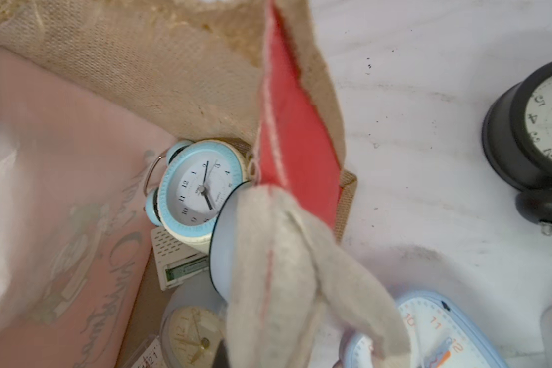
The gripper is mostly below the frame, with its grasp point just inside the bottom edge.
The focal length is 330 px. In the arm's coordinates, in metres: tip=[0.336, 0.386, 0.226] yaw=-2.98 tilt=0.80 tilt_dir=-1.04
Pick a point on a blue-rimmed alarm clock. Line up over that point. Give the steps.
Blue-rimmed alarm clock: pixel (200, 189)
Going straight down, the gripper lands at: (322, 302)
Gap right in the image: about -0.070 m
Gap up in the image: about 0.075 m
Image right, in the arm's axes = (cos(yaw), sin(yaw)) = (cos(-2.98), sin(-2.98)) = (-0.987, -0.161)
Image up, in the arm's axes = (-sin(yaw), cos(yaw)) = (0.161, -0.987)
Move = gap right * image right + gap up * image up = -0.070 * (-0.987, -0.161) + 0.075 * (0.161, -0.987) = (0.081, -0.063) m
New position = tip + move = (0.336, 0.386) + (0.081, -0.063) = (0.417, 0.323) m
Length of the move = sqrt(0.081^2 + (-0.063)^2) = 0.103 m
Already lined up (within 0.02 m)? 0.103 >= 0.02, so no
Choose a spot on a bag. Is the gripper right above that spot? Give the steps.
Bag: pixel (107, 39)
Going straight down, the gripper lands at: (322, 302)
Gap right in the image: about -0.055 m
Gap up in the image: about 0.107 m
Image right, in the arm's axes = (cos(yaw), sin(yaw)) = (cos(-2.98), sin(-2.98)) = (-0.987, -0.161)
Image up, in the arm's axes = (-sin(yaw), cos(yaw)) = (0.161, -0.987)
Move = gap right * image right + gap up * image up = -0.055 * (-0.987, -0.161) + 0.107 * (0.161, -0.987) = (0.072, -0.097) m
New position = tip + move = (0.336, 0.386) + (0.072, -0.097) = (0.408, 0.289) m
Length of the move = sqrt(0.072^2 + (-0.097)^2) = 0.121 m
Lined up (within 0.02 m)? 0.121 >= 0.02, so no
